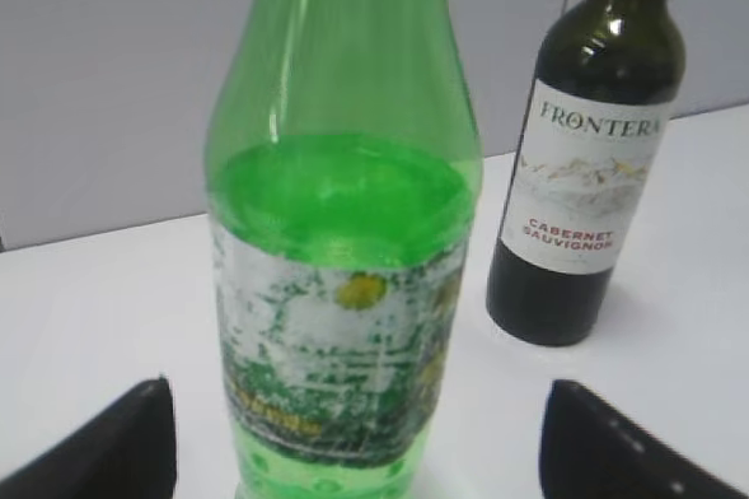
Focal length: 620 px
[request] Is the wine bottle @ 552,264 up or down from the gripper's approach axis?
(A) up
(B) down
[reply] B
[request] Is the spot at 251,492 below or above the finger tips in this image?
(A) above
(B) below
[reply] B
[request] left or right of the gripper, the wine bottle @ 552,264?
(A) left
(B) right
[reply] B
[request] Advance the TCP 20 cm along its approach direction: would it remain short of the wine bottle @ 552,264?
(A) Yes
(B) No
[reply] B
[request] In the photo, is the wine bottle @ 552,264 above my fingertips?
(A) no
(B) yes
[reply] B
